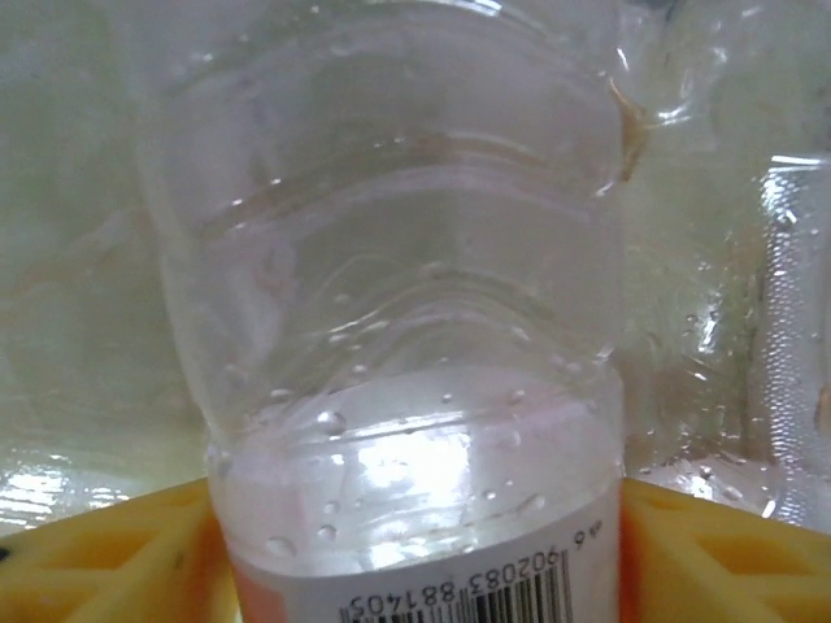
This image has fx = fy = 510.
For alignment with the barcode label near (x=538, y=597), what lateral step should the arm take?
right: 15 mm
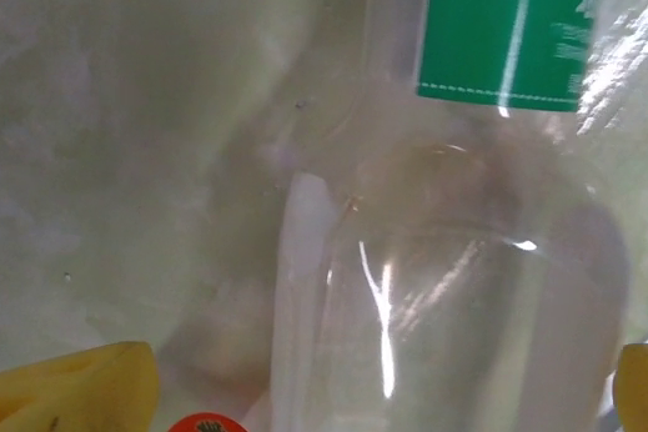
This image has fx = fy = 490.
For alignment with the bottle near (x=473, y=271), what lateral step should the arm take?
right: 25 mm
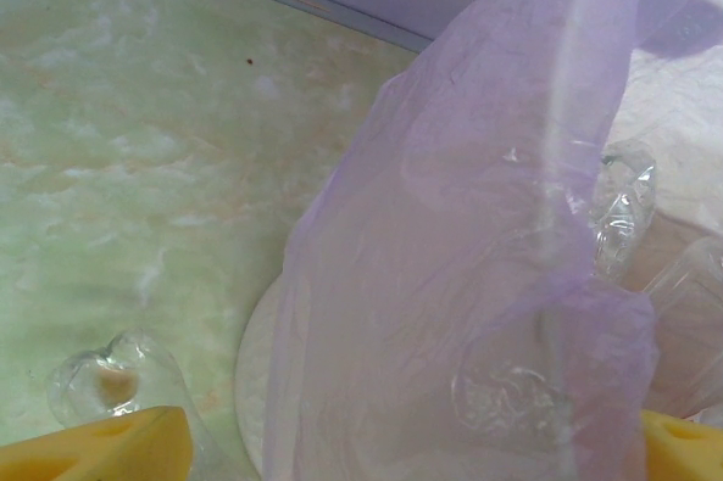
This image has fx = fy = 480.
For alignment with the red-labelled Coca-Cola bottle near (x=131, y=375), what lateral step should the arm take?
left: 163 mm
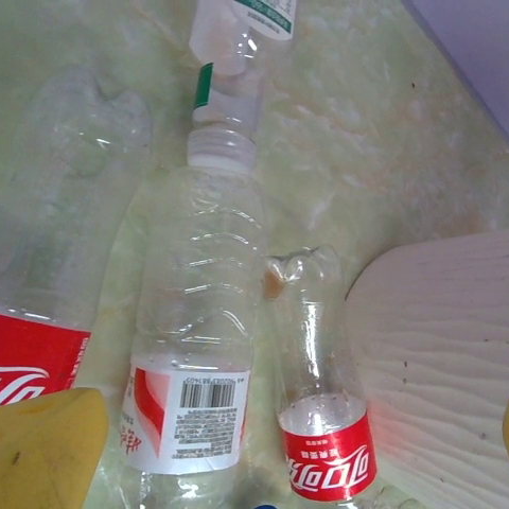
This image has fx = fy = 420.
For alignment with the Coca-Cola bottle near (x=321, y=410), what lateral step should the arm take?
right: 12 mm
